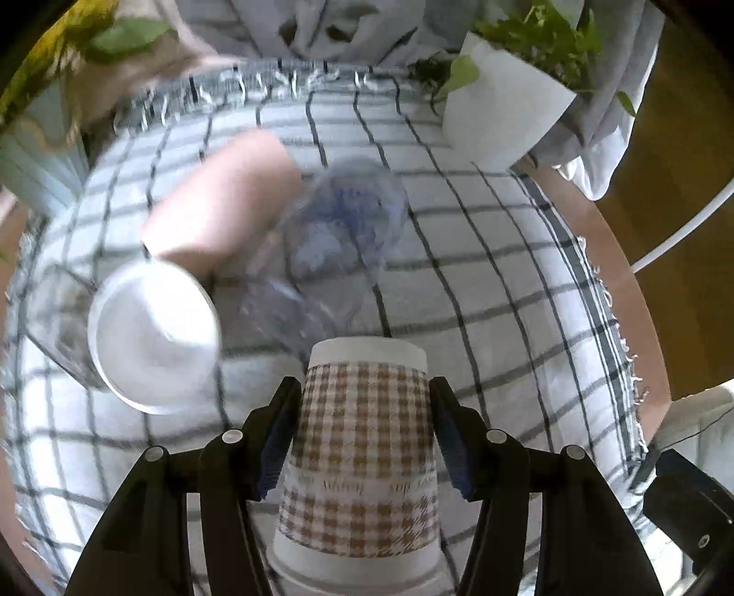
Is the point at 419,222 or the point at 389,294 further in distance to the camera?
the point at 419,222

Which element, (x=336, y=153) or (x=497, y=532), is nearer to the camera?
(x=497, y=532)

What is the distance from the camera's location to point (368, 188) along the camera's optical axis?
14.6 cm

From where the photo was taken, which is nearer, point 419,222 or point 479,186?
point 419,222

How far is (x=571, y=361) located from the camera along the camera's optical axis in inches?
8.21

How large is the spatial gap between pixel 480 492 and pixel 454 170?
0.992 ft

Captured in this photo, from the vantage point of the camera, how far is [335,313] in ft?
0.443

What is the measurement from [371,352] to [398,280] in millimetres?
115

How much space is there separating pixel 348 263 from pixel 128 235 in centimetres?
21.1

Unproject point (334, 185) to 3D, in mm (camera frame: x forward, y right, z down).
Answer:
(144, -16, -69)

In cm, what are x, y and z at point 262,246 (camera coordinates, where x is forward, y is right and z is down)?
(14.0, -5.4, -3.4)

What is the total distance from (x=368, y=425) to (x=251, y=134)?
0.590ft

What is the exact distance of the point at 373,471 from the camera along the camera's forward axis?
78mm

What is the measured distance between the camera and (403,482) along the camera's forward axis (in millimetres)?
78

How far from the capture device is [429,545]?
66 millimetres

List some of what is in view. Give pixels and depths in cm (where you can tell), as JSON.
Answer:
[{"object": "pink cup", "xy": [220, 206], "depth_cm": 14.1}, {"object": "clear glass", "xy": [55, 321]}, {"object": "white cup", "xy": [152, 339], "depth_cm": 10.2}, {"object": "checked cloth", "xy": [505, 275], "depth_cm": 22.8}, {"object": "brown houndstooth paper cup", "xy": [363, 454], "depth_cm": 8.0}, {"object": "clear printed cup", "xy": [340, 243]}]

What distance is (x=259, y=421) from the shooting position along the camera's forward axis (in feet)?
0.266

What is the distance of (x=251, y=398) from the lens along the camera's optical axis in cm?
15.7
